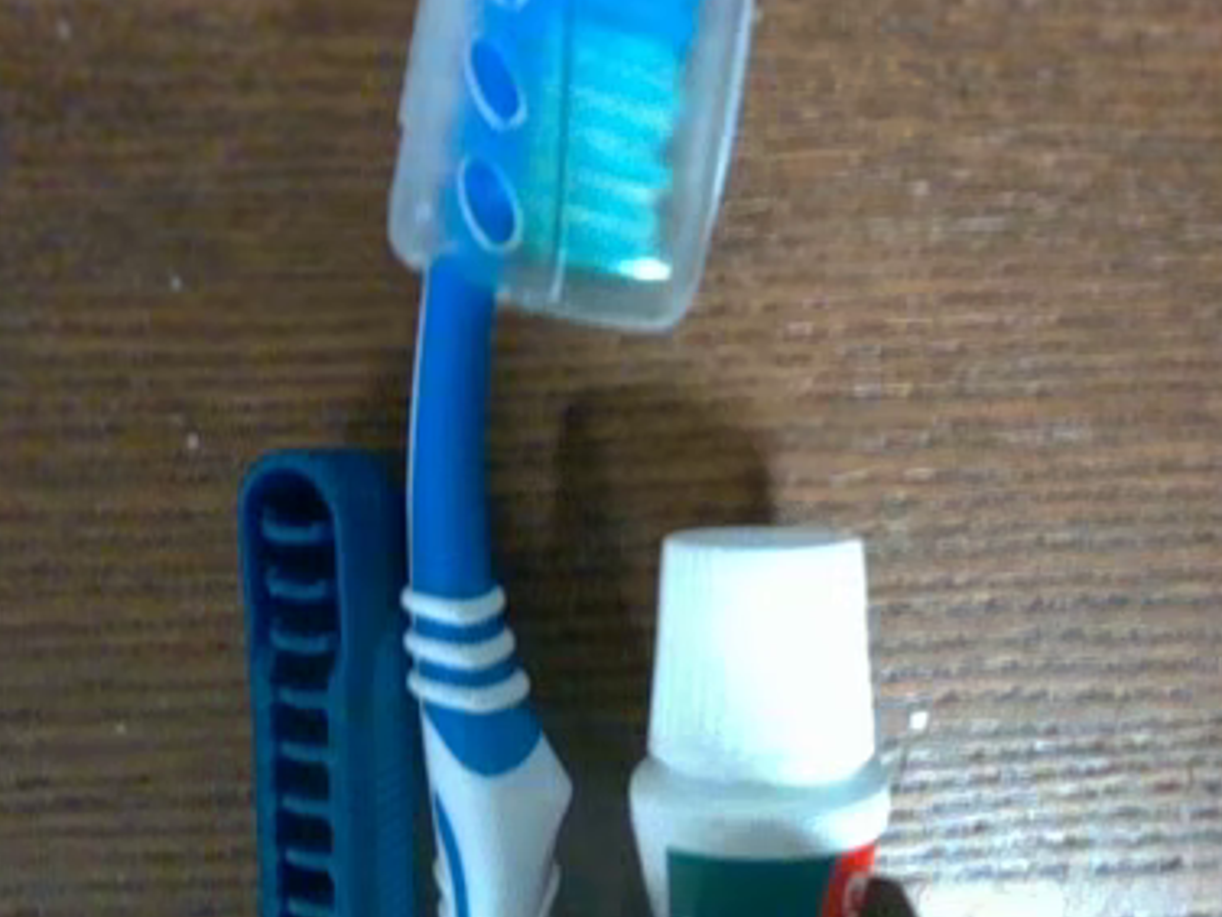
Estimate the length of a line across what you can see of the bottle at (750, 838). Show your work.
Actual span ≈ 1.7 cm
Edges: (638, 838), (875, 838)
Span in pixels = 875 − 638 = 237 px
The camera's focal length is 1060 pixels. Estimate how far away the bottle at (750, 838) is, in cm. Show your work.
Distance from the camera = focal length × actual span / span in pixels = 1060 × 1.7 / 237 = 7.6 cm
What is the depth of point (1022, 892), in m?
0.105
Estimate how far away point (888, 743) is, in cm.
10.1
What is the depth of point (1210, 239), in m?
0.099
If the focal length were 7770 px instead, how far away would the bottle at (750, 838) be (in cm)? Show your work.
Distance from the camera = focal length × actual span / span in pixels = 7770 × 1.7 / 237 = 55.7 cm
